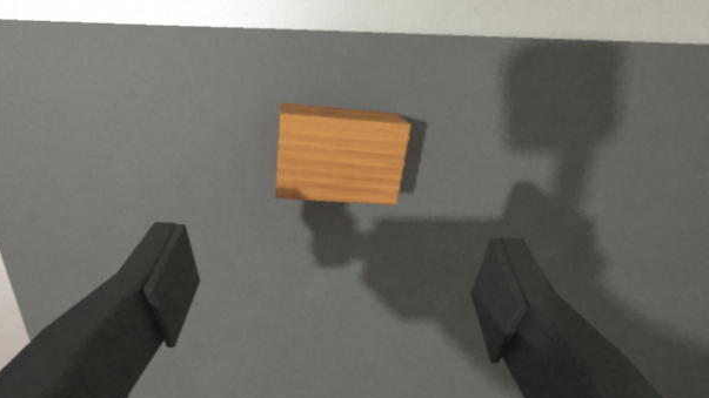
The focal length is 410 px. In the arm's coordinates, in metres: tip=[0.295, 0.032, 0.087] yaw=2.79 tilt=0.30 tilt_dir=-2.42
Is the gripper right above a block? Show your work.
Block: at (340, 154)
Where the gripper would land: (319, 189)
Gap right in the image ≈ 0.008 m
Gap up in the image ≈ 0.015 m
Image right, in the arm's axes = (cos(yaw), sin(yaw)) = (cos(2.79), sin(2.79)) = (-0.939, 0.344)
Image up, in the arm's axes = (-sin(yaw), cos(yaw)) = (-0.344, -0.939)
Move = gap right × image right + gap up × image up = 0.008 × (-0.939, 0.344) + 0.015 × (-0.344, -0.939) = (-0.013, -0.011) m
New position = tip + move = (0.295, 0.032) + (-0.013, -0.011) = (0.282, 0.021) m
Length of the move = √((-0.013)² + (-0.011)²) = 0.017 m
Lined up (within 0.02 m)? 0.017 < 0.02, so yes
